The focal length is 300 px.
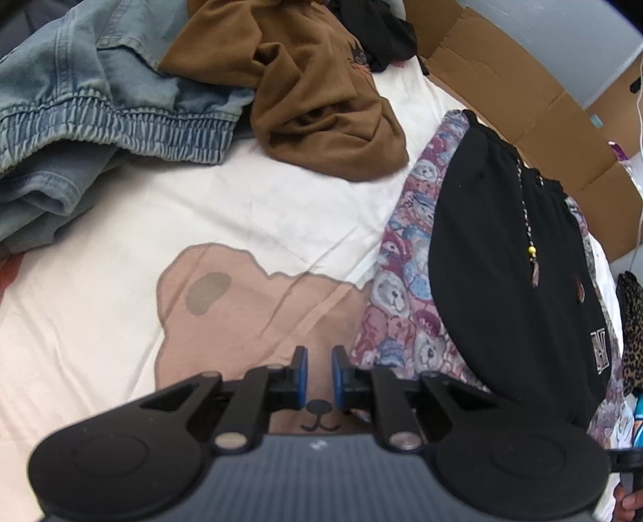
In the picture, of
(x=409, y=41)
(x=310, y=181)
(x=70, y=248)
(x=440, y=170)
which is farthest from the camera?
(x=409, y=41)

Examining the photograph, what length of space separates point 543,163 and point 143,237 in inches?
29.92

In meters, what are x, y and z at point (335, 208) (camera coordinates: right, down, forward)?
(0.011, -0.052, 0.218)

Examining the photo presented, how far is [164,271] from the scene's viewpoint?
0.522 feet

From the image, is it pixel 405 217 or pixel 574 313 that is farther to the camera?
pixel 574 313

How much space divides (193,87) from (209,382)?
0.708 feet

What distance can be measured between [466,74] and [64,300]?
77.8cm

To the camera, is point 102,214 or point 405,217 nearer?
point 102,214

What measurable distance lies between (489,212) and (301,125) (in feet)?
0.73

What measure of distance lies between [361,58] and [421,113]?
143 millimetres

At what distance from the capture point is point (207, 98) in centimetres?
18.7

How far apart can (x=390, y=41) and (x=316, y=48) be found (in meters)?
0.22

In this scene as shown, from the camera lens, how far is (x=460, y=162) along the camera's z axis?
307 mm

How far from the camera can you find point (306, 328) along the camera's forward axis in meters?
0.18

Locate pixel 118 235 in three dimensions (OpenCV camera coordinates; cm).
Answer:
(-12.7, -2.8, 15.7)

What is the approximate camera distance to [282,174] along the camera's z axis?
0.710 ft

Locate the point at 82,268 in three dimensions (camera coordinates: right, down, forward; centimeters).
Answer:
(-14.6, -0.7, 14.1)

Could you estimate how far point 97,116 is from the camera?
0.12 meters

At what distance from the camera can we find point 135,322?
142mm

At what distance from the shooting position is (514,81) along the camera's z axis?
0.44m

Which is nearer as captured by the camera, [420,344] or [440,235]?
[420,344]

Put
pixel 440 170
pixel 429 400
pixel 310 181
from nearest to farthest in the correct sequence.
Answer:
pixel 429 400, pixel 310 181, pixel 440 170

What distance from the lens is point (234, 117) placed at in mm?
192
